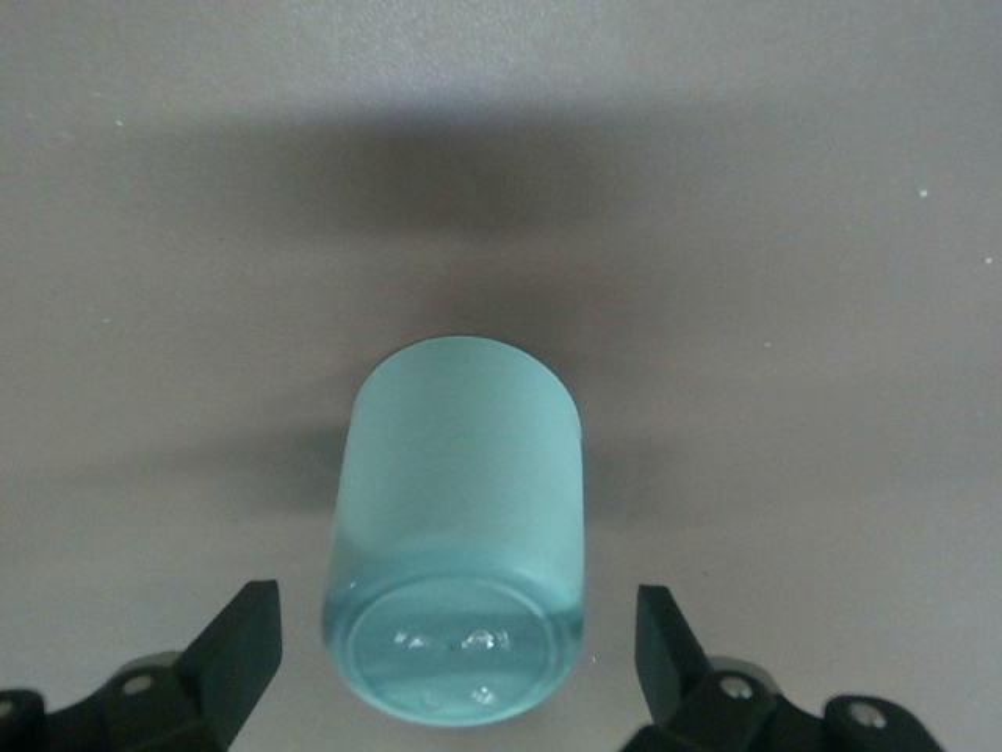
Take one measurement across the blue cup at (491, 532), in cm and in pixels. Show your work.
True size ≈ 5.9 cm
Endpoints: (334, 527), (582, 536)
Apparent size = √((582 − 334)² + (536 − 527)²) = 248 px
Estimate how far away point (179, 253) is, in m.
0.17
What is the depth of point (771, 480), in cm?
21.1
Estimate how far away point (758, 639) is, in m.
0.25
